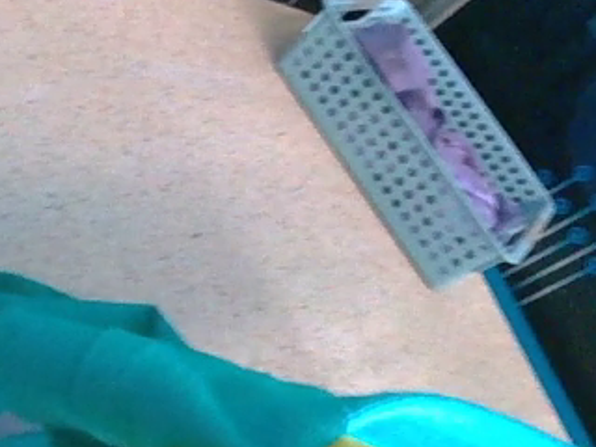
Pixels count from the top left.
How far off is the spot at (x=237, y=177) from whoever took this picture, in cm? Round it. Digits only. 56
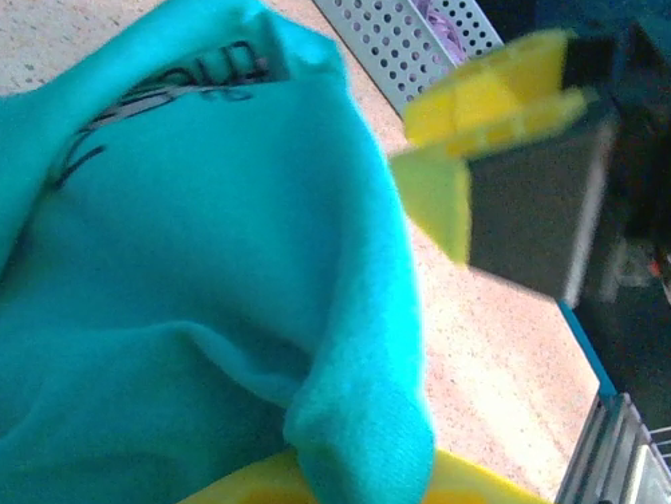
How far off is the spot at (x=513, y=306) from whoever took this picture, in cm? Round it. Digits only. 56
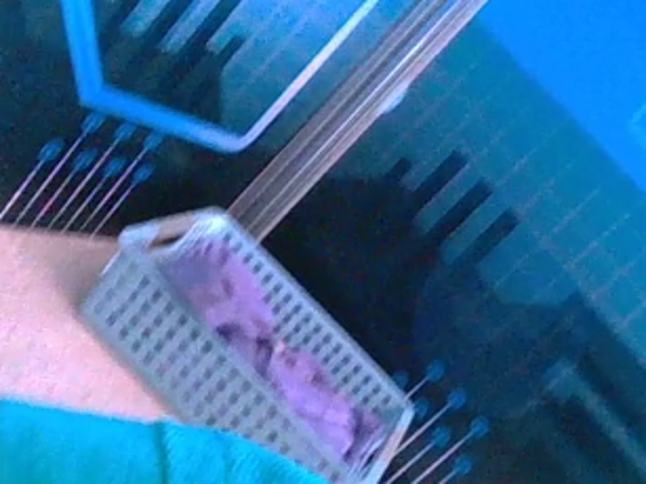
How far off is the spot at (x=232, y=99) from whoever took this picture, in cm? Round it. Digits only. 80
